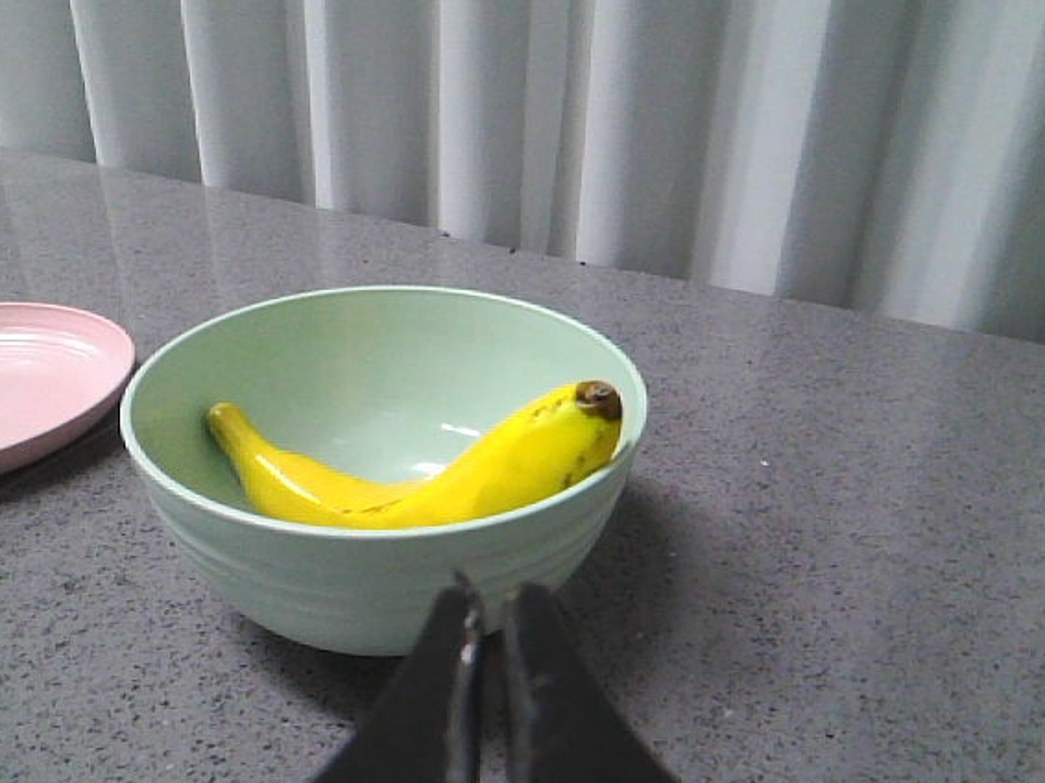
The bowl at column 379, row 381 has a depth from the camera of 433 millimeters.
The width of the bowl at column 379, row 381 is 157 millimeters.
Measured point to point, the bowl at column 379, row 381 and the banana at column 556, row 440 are 158 millimeters apart.
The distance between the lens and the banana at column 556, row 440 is 295 millimeters.
